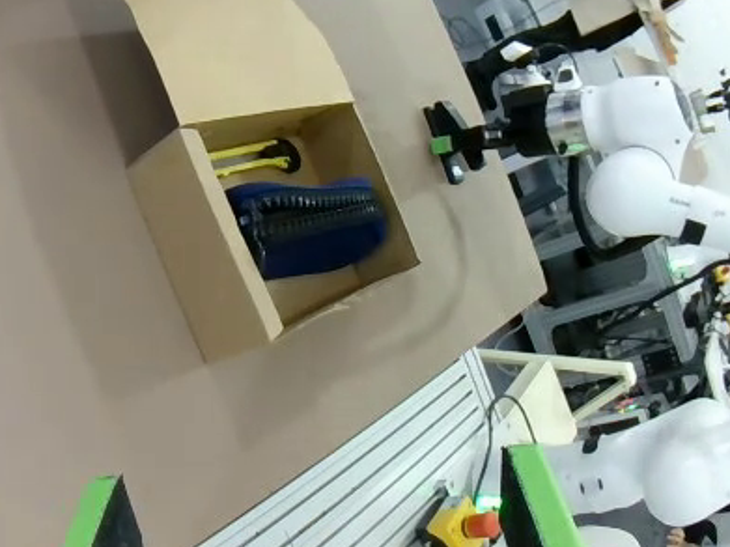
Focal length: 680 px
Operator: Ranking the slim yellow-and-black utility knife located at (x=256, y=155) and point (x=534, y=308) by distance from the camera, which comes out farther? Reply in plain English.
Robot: Out of the slim yellow-and-black utility knife located at (x=256, y=155) and point (x=534, y=308), the one further from the camera is point (x=534, y=308).
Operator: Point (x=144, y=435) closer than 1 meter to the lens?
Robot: yes
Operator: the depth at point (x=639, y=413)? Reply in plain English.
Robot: In this image, the depth of point (x=639, y=413) is roughly 2.566 meters.
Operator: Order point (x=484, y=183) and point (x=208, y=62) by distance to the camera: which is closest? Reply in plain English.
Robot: The nearer to the camera, of point (x=484, y=183) and point (x=208, y=62), is point (x=208, y=62).
